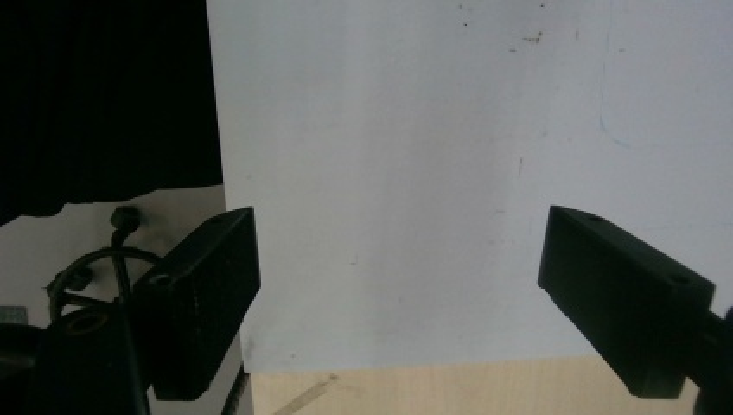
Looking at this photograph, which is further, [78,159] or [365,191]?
[78,159]

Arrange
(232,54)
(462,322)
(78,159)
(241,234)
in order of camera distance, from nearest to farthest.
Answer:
(241,234)
(232,54)
(462,322)
(78,159)

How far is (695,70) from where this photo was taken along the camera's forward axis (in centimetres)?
29.8

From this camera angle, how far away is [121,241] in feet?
3.017

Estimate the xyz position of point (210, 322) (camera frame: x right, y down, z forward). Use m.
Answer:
(-0.032, 0.023, 0.076)

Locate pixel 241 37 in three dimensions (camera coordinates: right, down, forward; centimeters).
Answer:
(-9.1, -12.4, 27.2)

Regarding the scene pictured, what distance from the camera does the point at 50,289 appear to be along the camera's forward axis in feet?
2.956

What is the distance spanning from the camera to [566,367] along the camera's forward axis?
1.231 feet

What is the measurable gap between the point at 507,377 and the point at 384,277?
0.176 meters

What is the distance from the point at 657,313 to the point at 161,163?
43.9 cm

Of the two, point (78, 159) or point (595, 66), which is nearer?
point (595, 66)

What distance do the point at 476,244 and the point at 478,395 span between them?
0.170m

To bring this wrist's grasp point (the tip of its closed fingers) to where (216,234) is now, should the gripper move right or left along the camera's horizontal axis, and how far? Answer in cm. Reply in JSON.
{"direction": "left", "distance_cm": 4.2}

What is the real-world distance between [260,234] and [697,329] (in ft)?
0.927

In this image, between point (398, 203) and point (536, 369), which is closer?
point (398, 203)

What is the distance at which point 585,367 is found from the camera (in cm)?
37.5

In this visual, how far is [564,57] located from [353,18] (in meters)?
0.165

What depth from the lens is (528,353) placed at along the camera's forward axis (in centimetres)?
35.0

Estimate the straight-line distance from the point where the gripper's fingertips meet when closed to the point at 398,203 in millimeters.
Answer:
197

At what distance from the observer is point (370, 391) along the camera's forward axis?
371 mm

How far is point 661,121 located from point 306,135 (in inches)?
11.39

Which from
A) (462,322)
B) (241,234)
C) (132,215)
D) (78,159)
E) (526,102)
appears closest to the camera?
(241,234)

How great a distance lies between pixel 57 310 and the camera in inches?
35.64

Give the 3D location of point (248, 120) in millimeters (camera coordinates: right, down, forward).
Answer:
(-90, -66, 286)

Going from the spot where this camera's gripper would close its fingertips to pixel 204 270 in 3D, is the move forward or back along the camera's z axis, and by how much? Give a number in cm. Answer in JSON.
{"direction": "back", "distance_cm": 3.8}

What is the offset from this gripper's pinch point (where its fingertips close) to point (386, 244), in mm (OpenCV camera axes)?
(8, 25, 204)

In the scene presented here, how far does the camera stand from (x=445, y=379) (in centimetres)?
37.3
